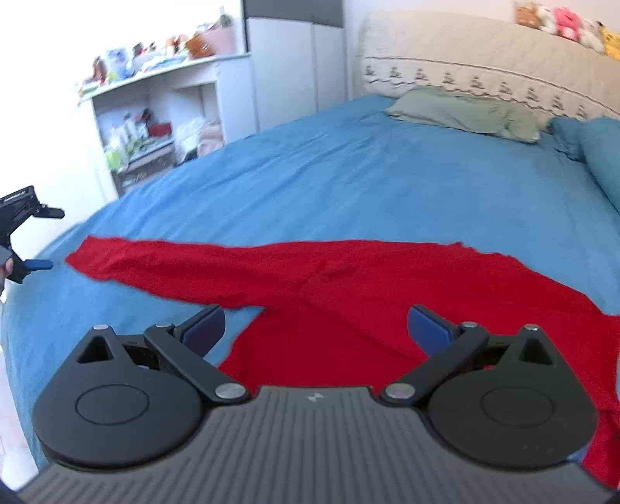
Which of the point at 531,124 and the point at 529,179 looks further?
the point at 531,124

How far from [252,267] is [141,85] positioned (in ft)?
4.131

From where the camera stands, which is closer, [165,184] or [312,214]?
[312,214]

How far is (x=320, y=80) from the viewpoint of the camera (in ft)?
4.825

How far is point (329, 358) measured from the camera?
0.277 metres

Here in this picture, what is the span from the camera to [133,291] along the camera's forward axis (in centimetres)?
36.1

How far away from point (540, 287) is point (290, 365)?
355 mm

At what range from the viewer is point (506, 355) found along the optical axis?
0.215 feet

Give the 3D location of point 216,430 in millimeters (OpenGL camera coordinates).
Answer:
(-19, -36, -45)

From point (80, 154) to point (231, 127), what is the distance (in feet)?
2.318

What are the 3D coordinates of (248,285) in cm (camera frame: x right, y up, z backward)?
(-8.6, -5.3, -36.8)

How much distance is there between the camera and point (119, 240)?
464 millimetres

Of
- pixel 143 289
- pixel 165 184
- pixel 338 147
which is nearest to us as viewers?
pixel 143 289

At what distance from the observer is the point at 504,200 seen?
1.823 ft

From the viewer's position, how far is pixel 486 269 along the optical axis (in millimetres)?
369

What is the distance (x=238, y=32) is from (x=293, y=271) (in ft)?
3.500

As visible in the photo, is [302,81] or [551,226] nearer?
[551,226]

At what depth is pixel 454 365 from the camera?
65mm

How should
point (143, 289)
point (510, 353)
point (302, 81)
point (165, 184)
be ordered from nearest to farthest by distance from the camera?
point (510, 353), point (143, 289), point (165, 184), point (302, 81)

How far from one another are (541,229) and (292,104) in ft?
4.119

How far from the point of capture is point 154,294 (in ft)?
1.175

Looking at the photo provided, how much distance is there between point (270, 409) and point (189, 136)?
1.357 metres

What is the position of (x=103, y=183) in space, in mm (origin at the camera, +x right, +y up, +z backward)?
(-942, 273, -1014)
